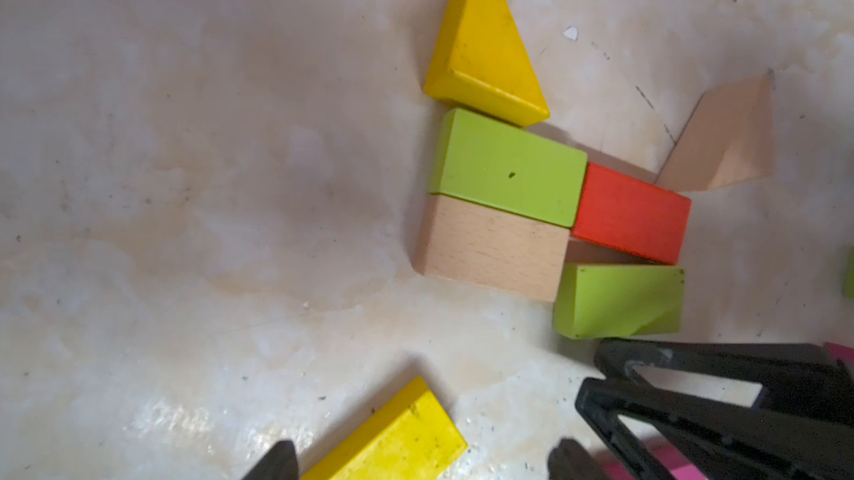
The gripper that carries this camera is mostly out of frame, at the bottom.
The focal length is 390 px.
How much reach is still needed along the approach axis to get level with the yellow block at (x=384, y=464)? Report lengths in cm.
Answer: 3.2 cm
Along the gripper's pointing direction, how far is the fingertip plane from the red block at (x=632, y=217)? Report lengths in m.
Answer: 0.093 m
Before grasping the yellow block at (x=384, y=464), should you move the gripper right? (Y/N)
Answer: N
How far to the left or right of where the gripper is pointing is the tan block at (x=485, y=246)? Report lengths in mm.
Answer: right: 23 mm
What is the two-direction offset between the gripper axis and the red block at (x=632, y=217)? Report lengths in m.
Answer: right: 0.090 m and up: 0.020 m
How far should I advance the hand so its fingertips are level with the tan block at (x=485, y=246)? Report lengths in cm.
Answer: 7.1 cm
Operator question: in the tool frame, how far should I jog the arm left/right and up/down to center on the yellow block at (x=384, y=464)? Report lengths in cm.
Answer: left: 1.5 cm and down: 4.7 cm
